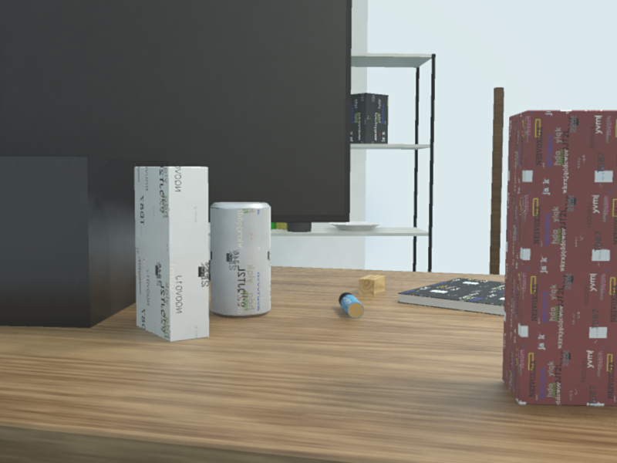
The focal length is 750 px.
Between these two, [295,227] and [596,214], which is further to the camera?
[295,227]

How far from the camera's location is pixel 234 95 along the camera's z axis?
1.138 m

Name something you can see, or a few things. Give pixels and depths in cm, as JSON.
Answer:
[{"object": "monitor", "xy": [189, 92], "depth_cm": 113.1}, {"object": "block", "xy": [371, 285], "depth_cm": 94.8}, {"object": "battery", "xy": [351, 305], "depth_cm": 79.9}, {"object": "can", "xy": [240, 259], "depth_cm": 79.0}]

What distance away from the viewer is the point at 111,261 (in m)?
0.807

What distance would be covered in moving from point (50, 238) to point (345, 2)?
623mm

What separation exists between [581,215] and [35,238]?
517mm

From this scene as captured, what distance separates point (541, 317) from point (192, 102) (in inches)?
29.79

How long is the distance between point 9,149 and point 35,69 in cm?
12.3

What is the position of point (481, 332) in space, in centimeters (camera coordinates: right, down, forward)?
(17.0, 9.9, 73.7)

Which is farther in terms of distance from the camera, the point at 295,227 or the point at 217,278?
the point at 295,227

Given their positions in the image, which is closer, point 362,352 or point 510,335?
point 510,335

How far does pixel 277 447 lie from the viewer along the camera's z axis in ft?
1.400

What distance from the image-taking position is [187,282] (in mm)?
692

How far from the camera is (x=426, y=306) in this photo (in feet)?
2.870

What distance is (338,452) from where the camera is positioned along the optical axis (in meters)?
0.419

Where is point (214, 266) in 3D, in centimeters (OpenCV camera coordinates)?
(-10.2, 3.8, 80.4)

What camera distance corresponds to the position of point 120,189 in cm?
83.4

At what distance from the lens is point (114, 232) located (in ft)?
2.675
